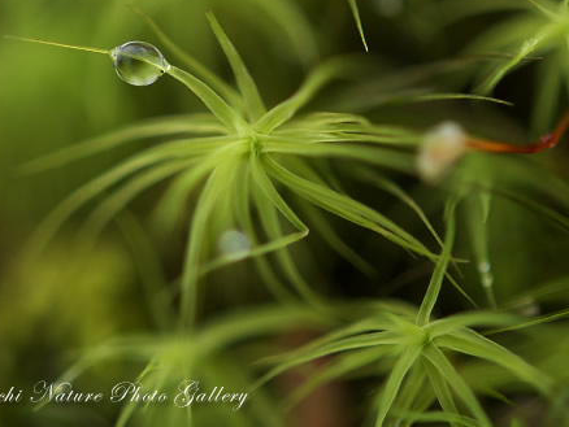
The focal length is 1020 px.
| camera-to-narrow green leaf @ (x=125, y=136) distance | 49 mm |
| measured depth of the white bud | 43 mm |
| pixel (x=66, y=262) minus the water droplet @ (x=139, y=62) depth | 22 mm |
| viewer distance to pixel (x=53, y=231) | 64 mm |
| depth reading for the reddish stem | 46 mm |
